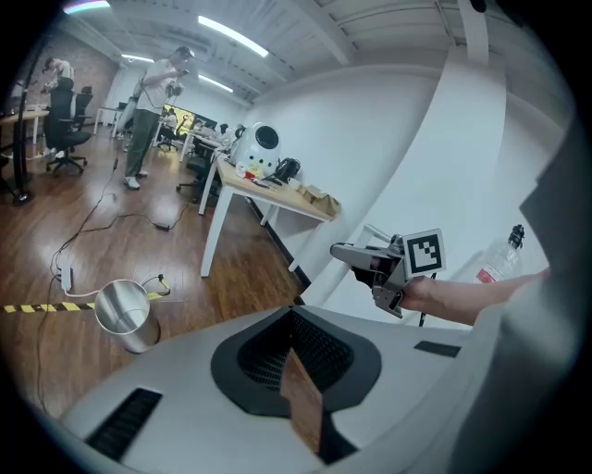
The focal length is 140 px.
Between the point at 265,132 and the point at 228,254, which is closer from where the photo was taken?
the point at 265,132

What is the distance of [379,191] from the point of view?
0.975m

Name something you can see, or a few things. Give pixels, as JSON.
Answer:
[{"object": "trash can", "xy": [125, 311]}]

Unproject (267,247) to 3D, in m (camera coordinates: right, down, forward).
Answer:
(-0.284, 0.183, 1.667)

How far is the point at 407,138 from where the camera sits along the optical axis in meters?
0.796

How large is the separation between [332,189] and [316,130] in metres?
0.941

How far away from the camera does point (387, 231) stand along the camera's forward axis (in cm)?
73.1

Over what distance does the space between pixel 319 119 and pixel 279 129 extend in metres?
1.010

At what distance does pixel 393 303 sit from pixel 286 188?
46.15 inches

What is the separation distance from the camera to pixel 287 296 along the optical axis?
46.26 inches

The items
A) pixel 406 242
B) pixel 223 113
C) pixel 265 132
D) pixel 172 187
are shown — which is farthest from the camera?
pixel 223 113

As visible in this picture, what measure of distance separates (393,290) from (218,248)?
1.343 m

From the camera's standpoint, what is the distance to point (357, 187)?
1.123 m

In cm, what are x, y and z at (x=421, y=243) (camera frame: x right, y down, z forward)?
(19.0, 1.5, 16.0)

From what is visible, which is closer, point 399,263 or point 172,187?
point 399,263

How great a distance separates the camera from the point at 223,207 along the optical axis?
2.293ft

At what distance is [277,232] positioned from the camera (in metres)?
1.882

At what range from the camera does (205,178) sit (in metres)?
1.845
